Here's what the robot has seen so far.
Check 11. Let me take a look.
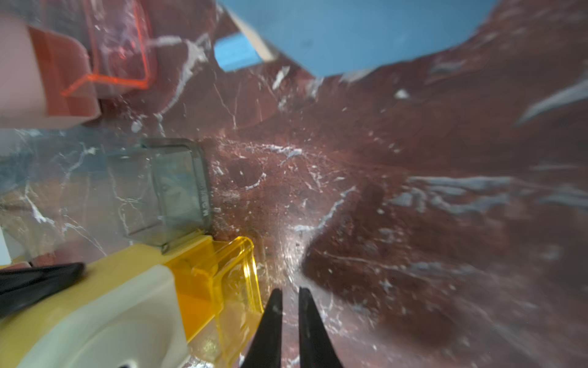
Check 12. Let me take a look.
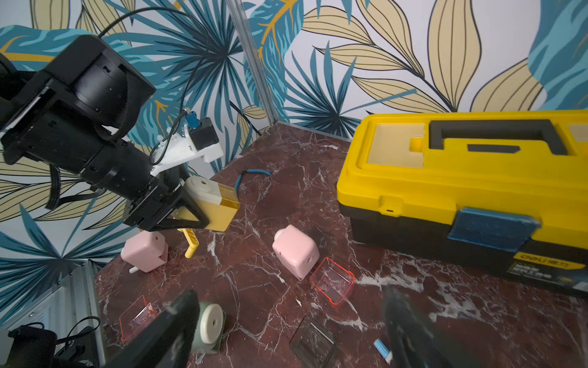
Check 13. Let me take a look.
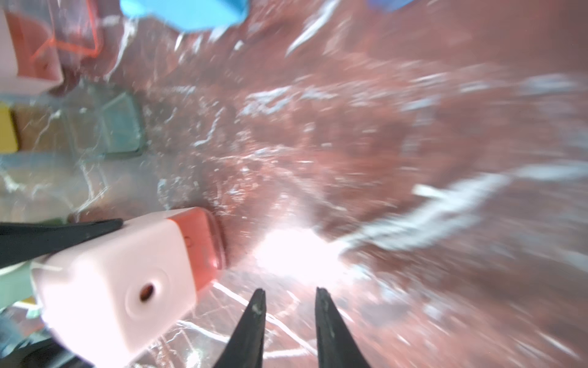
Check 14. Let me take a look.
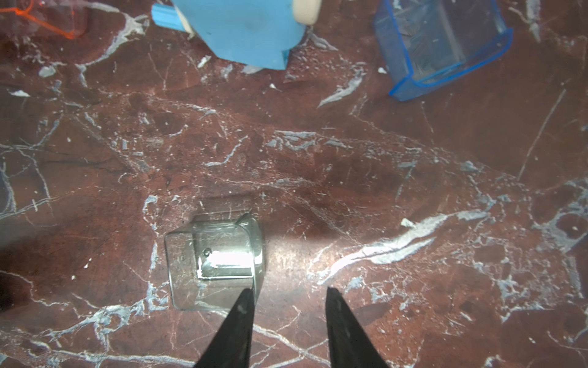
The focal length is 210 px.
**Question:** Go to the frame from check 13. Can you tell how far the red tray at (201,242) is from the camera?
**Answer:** The red tray at (201,242) sits 5.6 inches from the camera.

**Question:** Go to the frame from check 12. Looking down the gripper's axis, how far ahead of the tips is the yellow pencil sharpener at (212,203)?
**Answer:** Along the gripper's pointing direction, the yellow pencil sharpener at (212,203) lies ahead of the fingertips by 8.1 inches.

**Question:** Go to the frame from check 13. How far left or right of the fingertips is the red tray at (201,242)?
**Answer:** Taken left-right from the claw, the red tray at (201,242) is located 2.4 inches left.

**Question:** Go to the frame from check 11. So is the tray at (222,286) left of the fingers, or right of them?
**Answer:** Horizontally, the tray at (222,286) is offset from the gripper to the left.

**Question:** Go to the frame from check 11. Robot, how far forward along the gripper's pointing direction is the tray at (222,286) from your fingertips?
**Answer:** Looking down the gripper's axis, the fingertips are behind the tray at (222,286) by 0.4 inches.

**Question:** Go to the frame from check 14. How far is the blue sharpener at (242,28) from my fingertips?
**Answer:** The distance from the fingertips to the blue sharpener at (242,28) is 4.7 inches.

